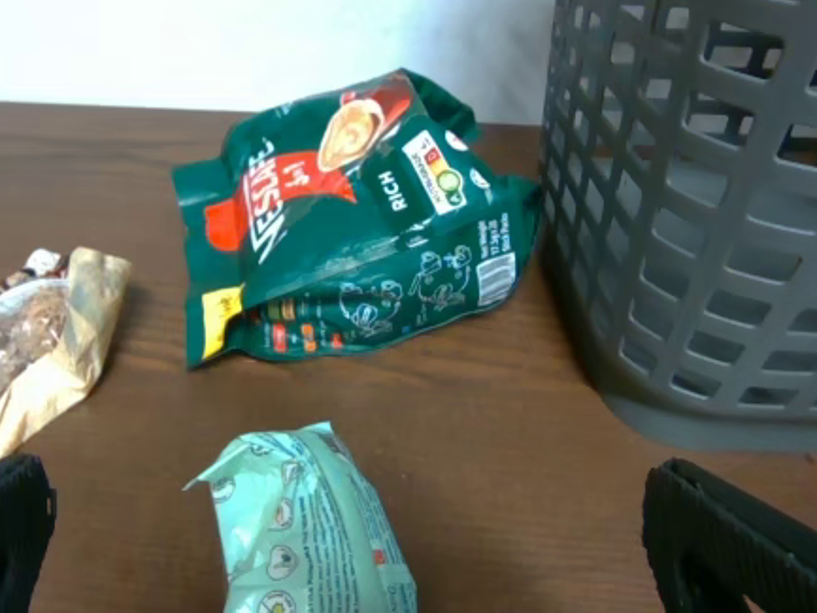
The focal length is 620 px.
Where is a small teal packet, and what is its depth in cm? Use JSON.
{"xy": [314, 559], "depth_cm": 20.1}
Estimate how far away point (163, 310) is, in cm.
36.9
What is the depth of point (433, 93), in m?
0.382
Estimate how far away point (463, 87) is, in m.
0.587
